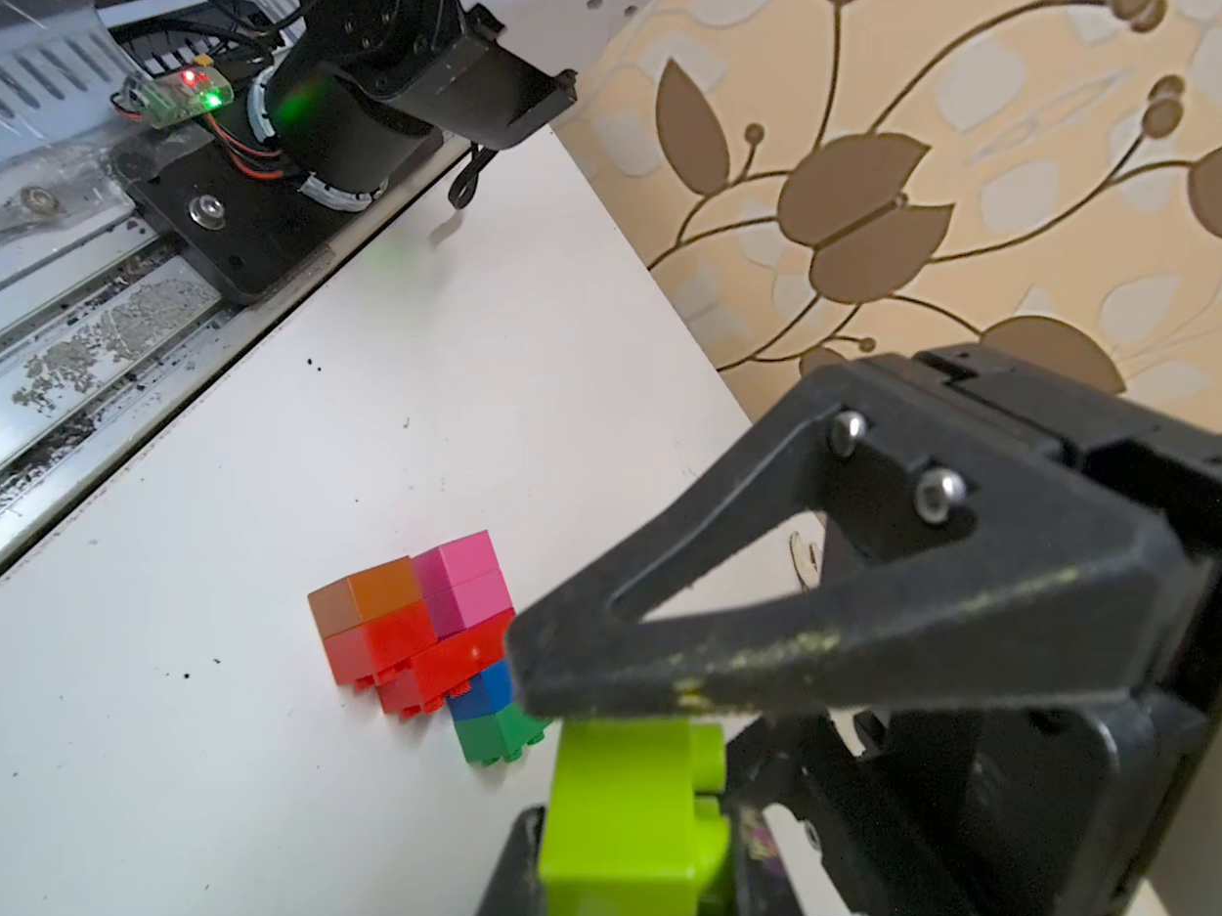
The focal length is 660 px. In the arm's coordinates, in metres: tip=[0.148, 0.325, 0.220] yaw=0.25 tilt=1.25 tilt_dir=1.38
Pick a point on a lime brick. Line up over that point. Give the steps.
Lime brick: at (623, 879)
Where the gripper would land: (107, 892)
Gap right in the image ≈ -0.016 m (as if seen from straight overhead; perspective puts the point's pixel right of the landing spot)
Gap up in the image ≈ -0.004 m
Image right, in the arm's axes = (cos(yaw), sin(yaw)) = (cos(0.25), sin(0.25)) = (0.969, 0.247)
Image up, in the arm's axes = (-sin(yaw), cos(yaw)) = (-0.247, 0.969)
Move = gap right × image right + gap up × image up = -0.016 × (0.969, 0.247) + (-0.004) × (-0.247, 0.969) = (-0.015, -0.008) m
Target = tip + move = (0.148, 0.325) + (-0.015, -0.008) = (0.133, 0.317) m
Length of the move = √((-0.015)² + (-0.008)²) = 0.017 m
Lined up before moving (within 0.02 m)? 0.017 < 0.02, so yes
